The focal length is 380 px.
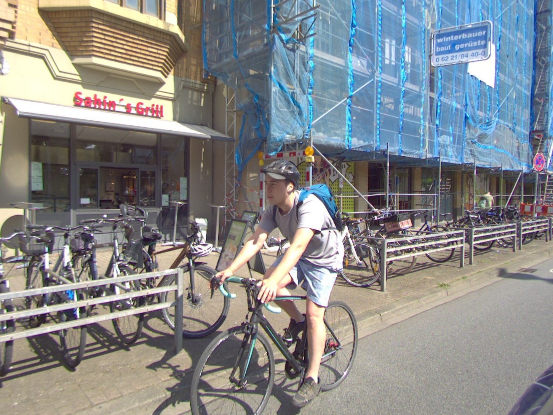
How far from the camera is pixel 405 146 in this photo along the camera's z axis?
1170 cm

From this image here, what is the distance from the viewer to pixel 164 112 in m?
9.72

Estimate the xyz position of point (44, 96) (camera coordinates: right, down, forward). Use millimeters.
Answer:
(-5003, -2301, 7678)

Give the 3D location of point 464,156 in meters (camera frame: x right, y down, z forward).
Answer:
(7.00, -1.85, 14.83)

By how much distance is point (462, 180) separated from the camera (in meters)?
20.0

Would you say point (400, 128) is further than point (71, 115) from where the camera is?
Yes

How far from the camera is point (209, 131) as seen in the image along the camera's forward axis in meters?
9.63

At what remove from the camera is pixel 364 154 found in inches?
440

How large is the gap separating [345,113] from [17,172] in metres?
7.60

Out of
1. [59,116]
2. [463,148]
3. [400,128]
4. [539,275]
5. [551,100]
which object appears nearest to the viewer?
[59,116]

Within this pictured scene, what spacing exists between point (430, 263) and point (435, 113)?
6547mm

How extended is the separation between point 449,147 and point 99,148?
12.1m

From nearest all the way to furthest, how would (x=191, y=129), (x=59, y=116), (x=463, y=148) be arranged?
(x=59, y=116)
(x=191, y=129)
(x=463, y=148)

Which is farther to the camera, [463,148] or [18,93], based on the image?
[463,148]

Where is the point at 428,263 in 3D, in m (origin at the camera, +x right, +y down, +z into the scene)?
(3.15, 1.12, 8.28)

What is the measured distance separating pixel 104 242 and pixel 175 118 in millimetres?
6768

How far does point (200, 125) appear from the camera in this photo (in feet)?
33.6

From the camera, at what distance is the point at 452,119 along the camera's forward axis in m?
13.8

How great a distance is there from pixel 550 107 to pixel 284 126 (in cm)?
1906

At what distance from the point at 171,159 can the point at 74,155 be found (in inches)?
153

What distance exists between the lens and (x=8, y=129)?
7.21 meters

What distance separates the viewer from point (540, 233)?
46.0 ft

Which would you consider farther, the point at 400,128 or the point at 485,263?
the point at 400,128
